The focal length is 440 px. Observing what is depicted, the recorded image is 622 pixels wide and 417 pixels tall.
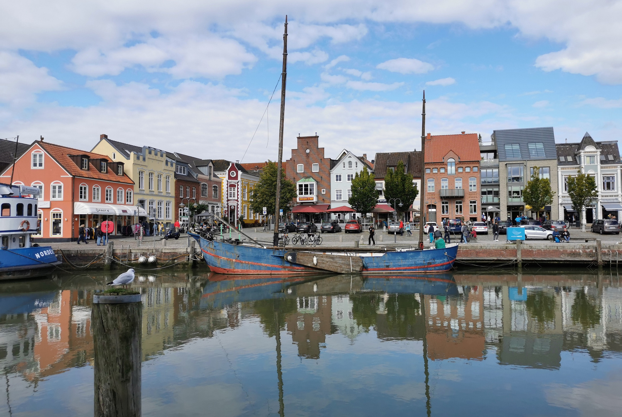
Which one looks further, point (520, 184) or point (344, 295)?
point (520, 184)

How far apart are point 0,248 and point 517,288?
2596 cm

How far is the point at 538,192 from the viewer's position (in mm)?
48719

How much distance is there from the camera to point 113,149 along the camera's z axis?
140 ft

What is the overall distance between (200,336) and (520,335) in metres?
8.92

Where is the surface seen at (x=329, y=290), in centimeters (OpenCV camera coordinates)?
(83, 375, 2016)

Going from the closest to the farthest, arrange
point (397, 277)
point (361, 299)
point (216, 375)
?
point (216, 375), point (361, 299), point (397, 277)

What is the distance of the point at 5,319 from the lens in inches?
584

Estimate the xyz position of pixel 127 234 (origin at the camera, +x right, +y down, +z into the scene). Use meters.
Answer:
(-16.51, 2.35, 39.56)

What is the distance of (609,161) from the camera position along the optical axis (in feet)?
180

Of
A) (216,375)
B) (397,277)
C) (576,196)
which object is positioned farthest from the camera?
(576,196)

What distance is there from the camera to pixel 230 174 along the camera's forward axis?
20125 millimetres

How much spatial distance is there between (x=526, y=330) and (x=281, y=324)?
7.25 m

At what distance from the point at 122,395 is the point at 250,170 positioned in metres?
69.6

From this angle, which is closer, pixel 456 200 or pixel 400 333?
pixel 400 333

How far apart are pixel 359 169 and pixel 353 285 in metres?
37.9

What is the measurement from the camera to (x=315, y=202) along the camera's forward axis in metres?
58.1

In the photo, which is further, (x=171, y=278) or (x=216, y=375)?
(x=171, y=278)

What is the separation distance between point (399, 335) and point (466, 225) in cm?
2142

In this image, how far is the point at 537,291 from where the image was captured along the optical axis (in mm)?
19312

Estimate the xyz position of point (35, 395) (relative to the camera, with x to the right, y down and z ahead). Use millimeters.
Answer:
(-5126, 3471, 8156)

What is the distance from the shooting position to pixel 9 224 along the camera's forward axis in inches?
915

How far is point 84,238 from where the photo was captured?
33469 mm
